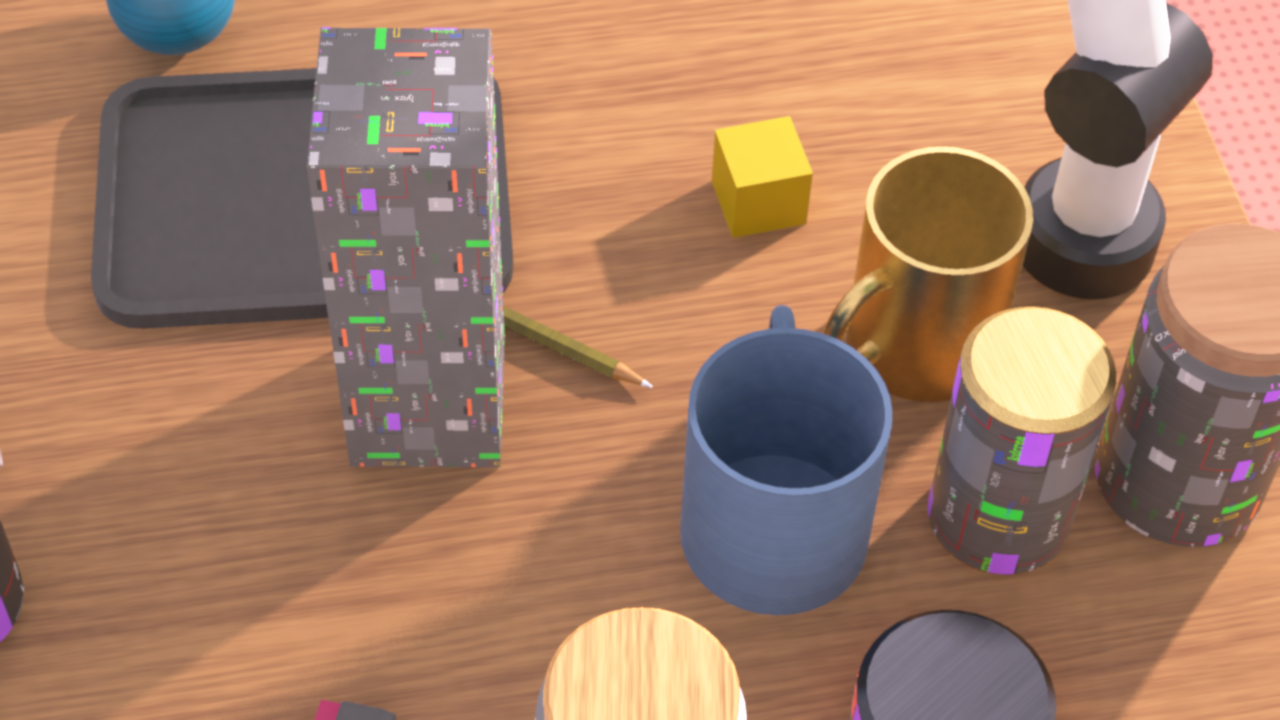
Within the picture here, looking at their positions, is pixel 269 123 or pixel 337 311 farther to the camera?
pixel 269 123

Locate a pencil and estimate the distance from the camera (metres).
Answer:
(570, 347), 1.114 metres

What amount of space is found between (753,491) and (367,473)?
21.0cm

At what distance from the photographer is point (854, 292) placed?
1043 millimetres

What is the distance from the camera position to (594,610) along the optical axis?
3.410 ft

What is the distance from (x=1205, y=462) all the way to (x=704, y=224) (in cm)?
29.5

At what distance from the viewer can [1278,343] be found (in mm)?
952

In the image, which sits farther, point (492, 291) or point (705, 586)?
point (705, 586)

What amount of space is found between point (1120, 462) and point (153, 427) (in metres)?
0.450

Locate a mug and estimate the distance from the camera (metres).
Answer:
(783, 438), 1.074 metres

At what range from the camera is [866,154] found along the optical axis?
1.205 m

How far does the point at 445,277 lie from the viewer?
968mm

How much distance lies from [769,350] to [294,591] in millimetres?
240

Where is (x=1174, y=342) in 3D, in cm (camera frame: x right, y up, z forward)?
(22.5, 0.7, 97.1)

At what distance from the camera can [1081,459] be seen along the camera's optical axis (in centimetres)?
98.7

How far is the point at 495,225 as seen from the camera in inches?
39.82

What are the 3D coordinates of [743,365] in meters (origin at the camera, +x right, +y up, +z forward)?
(0.046, -0.002, 1.021)

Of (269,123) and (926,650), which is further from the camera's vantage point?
(269,123)

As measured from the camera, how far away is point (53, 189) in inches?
46.41
